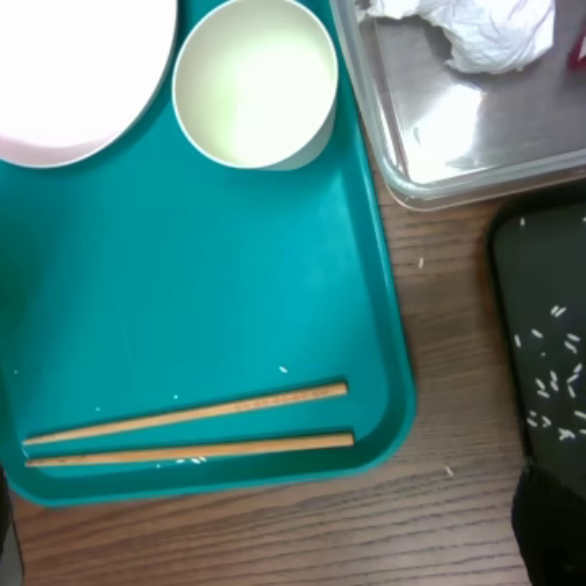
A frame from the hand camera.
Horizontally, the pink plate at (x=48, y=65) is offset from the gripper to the left.
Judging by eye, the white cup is 24 cm from the camera.
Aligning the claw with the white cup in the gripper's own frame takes 0 cm left and 6 cm up.
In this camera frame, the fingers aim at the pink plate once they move up.
